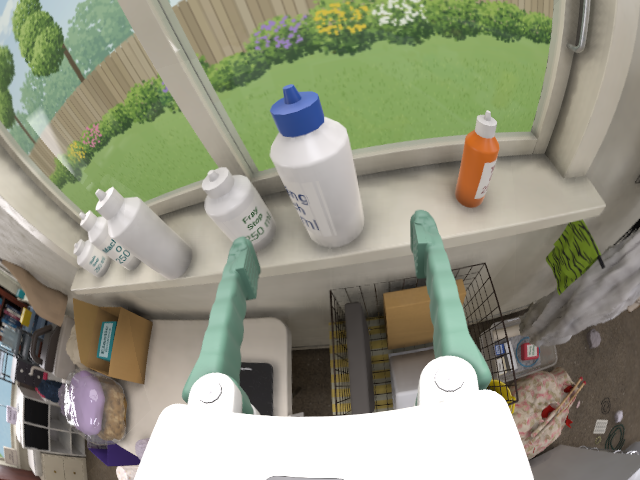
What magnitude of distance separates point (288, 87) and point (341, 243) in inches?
7.65

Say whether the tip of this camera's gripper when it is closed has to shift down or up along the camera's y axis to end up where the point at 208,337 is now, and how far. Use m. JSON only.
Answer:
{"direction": "down", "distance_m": 0.040}

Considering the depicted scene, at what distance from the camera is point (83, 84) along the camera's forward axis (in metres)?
0.626

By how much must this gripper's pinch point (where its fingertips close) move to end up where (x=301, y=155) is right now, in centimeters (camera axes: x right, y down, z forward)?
(-2.4, -7.6, 3.1)

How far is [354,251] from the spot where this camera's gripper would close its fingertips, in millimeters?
142

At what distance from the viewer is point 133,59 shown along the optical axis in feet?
2.069

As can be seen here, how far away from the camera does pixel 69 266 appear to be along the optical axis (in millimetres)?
515

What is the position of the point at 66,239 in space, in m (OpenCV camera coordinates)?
(-0.682, -0.001, 0.425)

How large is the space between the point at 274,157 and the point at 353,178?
84 mm

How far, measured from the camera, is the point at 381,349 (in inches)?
28.91

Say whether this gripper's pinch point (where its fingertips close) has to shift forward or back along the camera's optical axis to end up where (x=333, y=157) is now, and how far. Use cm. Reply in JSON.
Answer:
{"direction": "forward", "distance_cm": 3.5}

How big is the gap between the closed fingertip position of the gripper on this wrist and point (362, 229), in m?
0.155

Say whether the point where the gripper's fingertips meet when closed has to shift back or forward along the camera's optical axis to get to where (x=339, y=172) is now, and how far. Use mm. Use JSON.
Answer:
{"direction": "forward", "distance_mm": 51}

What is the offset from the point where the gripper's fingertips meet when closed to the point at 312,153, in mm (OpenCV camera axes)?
(-15, -77, 30)

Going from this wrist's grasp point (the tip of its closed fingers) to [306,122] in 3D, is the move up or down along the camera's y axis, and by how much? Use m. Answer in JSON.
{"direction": "up", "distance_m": 0.101}

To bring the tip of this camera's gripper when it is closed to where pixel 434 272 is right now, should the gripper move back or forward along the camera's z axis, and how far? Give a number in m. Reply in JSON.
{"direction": "back", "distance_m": 0.066}

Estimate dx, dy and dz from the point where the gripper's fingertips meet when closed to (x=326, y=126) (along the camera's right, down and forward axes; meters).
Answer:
(-0.002, -0.105, 0.032)

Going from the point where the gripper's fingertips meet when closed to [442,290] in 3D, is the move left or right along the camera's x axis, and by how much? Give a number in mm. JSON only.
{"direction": "right", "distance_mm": 44}

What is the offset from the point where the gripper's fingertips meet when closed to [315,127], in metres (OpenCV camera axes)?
(-0.012, -0.099, 0.024)

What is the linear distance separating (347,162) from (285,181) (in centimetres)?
6.3
